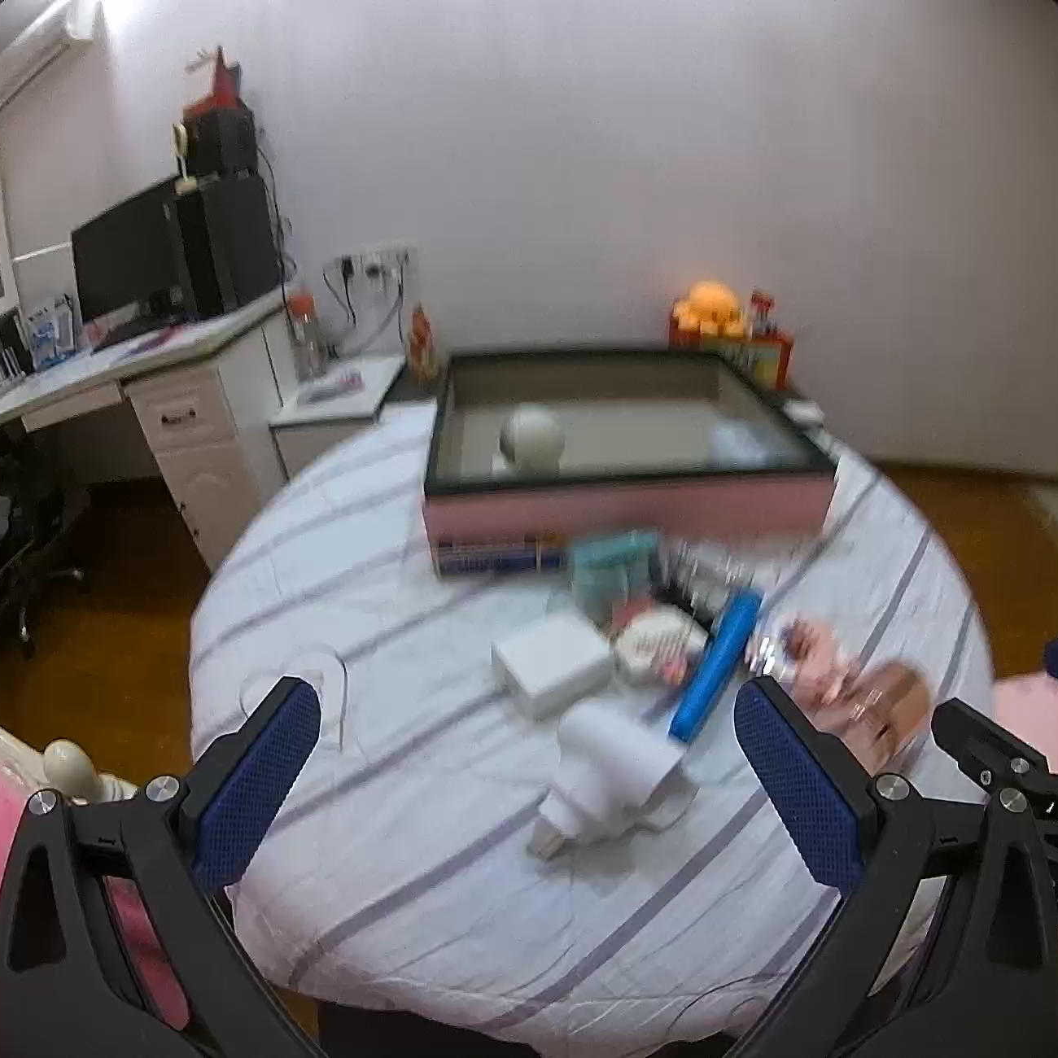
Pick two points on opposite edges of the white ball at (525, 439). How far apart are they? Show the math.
Physical size ≈ 4.3 cm
Endpoints: (499, 439), (564, 439)
Size in pixels = 564 − 499 = 65 px
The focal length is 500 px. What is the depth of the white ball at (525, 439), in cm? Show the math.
Depth = focal length × physical size / size in pixels = 500 × 4.3 / 65 = 33.1 cm
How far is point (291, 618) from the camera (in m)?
0.28
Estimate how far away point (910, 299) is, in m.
1.21
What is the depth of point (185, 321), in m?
1.04
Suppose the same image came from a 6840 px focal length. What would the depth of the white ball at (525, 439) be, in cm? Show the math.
Depth = focal length × physical size / size in pixels = 6840 × 4.3 / 65 = 452.5 cm
